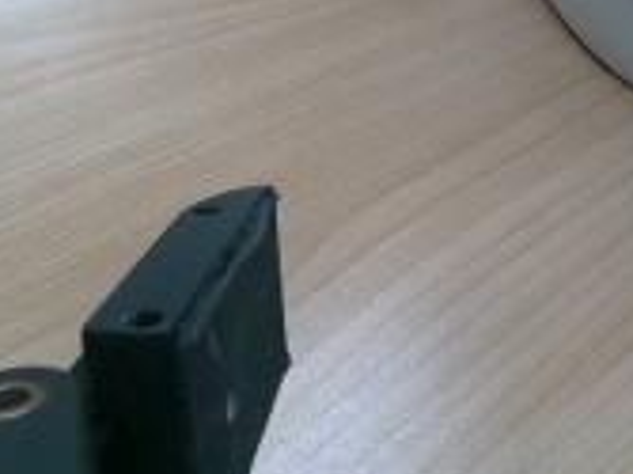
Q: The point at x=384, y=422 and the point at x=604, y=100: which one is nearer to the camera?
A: The point at x=384, y=422.
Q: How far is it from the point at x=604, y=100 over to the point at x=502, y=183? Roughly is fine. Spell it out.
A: Five centimetres.
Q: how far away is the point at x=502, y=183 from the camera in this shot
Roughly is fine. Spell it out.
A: Twenty-four centimetres.
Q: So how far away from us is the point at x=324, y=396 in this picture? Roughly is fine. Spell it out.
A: Nineteen centimetres.
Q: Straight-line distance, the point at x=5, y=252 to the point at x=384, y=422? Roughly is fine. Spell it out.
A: Ten centimetres.
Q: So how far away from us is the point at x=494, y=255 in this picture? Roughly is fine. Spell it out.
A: Twenty-two centimetres.
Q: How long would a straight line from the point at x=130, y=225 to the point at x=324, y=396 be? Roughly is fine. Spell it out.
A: Seven centimetres.
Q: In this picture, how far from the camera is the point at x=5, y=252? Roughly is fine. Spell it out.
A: Twenty-one centimetres.
